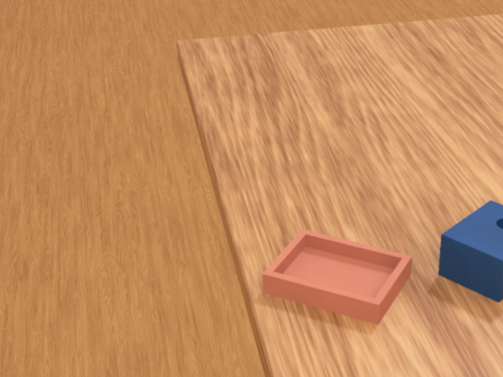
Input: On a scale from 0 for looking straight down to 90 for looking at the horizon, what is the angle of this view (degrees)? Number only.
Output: 60
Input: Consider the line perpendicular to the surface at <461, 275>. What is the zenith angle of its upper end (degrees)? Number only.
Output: 90
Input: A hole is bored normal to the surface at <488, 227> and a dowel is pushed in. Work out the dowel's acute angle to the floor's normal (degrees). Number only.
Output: 0
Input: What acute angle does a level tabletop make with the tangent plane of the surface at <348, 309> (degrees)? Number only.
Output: 90
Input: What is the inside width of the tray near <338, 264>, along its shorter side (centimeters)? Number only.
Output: 6.6
